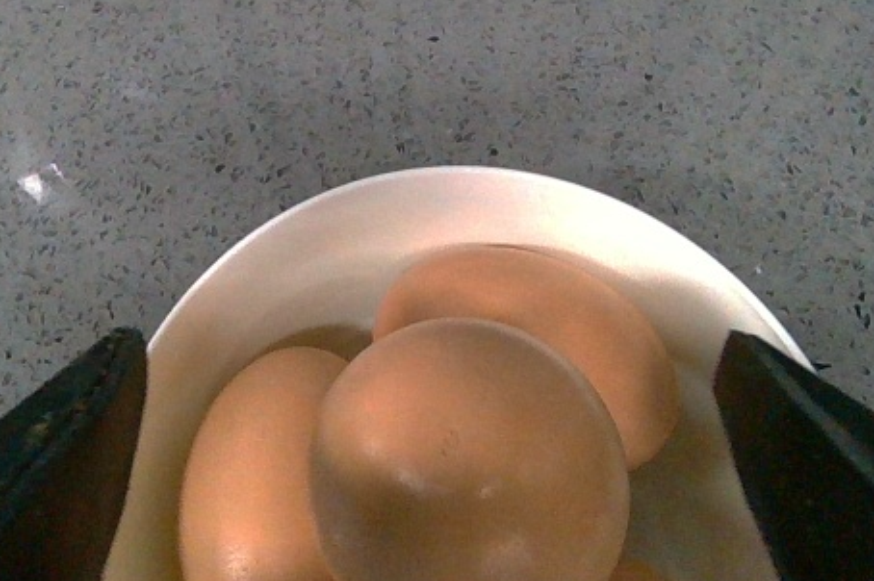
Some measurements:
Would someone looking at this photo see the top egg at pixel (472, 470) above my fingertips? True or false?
false
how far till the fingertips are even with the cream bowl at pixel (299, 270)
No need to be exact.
4cm
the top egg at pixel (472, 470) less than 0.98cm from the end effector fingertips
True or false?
false
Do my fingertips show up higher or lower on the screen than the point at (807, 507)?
higher
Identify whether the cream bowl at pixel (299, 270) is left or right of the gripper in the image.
left
